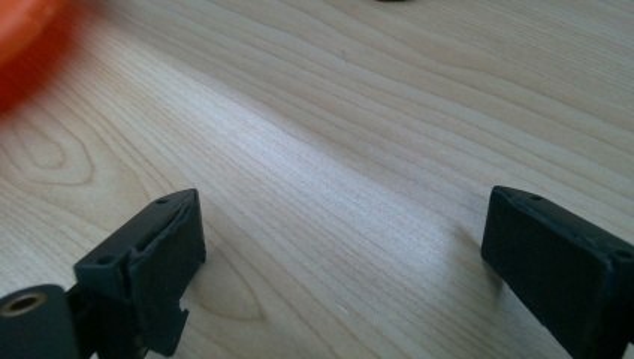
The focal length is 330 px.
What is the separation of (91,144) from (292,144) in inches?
2.96

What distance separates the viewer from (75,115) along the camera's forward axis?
12.7 centimetres

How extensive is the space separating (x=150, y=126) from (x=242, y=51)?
51mm

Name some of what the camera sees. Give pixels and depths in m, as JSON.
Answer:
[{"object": "orange disc", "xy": [26, 45], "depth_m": 0.141}]

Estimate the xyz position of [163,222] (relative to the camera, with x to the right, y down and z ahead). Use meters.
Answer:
(-0.033, 0.009, 0.071)

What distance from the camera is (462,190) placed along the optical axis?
112 millimetres

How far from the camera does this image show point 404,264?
3.96 inches

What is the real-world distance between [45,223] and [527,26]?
210 mm

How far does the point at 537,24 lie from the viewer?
0.149 m

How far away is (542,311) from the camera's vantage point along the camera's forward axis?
0.231 feet

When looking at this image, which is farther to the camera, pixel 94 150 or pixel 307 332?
pixel 94 150

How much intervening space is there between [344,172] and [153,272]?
0.070m

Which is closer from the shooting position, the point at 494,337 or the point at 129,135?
the point at 494,337

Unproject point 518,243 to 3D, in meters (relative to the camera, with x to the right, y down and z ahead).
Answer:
(0.048, 0.015, 0.077)

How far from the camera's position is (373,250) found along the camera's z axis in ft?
0.337

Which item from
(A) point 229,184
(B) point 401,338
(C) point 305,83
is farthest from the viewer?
(C) point 305,83

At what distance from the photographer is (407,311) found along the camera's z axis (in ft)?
0.310

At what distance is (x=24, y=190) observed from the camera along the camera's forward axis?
11.2 cm
